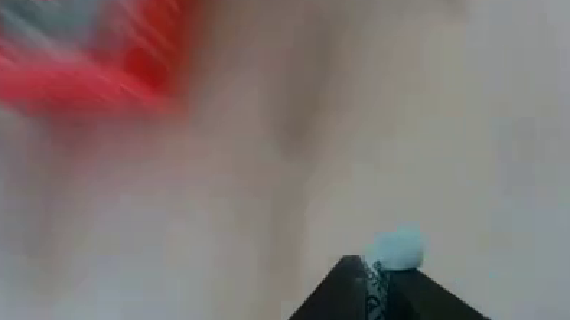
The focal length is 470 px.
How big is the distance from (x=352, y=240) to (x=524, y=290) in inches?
2.23

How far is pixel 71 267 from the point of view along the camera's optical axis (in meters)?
0.185

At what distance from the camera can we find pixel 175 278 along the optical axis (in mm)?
170

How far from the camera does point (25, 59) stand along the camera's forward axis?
0.508 ft

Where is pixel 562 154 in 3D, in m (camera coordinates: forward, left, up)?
(0.147, -0.092, 0.002)

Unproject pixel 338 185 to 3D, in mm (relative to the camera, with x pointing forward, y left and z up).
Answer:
(166, -19, -9)

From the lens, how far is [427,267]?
0.480ft

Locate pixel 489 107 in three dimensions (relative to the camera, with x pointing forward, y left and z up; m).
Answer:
(0.160, -0.072, 0.019)

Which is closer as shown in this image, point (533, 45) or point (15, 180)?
point (533, 45)

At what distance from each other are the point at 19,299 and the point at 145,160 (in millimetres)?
71

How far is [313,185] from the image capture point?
6.64 inches

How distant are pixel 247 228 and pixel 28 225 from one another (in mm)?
95

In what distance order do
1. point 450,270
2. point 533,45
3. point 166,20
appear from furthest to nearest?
point 166,20 > point 533,45 > point 450,270

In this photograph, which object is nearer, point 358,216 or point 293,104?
point 358,216

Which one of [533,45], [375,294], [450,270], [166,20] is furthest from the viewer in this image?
[166,20]

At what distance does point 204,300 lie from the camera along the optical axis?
6.46 inches

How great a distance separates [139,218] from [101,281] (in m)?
0.027

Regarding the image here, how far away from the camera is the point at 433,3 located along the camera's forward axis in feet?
0.599

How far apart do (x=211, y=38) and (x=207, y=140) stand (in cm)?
4.8

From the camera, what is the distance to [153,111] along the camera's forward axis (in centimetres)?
20.1

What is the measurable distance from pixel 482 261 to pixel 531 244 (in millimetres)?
16

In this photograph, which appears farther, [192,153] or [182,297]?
[192,153]

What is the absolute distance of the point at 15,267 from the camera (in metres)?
0.192
